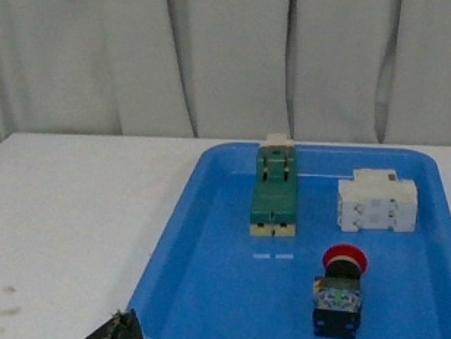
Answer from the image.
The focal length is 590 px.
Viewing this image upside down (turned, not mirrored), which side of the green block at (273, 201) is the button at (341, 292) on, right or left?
left
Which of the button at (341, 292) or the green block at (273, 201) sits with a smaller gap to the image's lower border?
the button
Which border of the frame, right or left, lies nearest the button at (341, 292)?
right
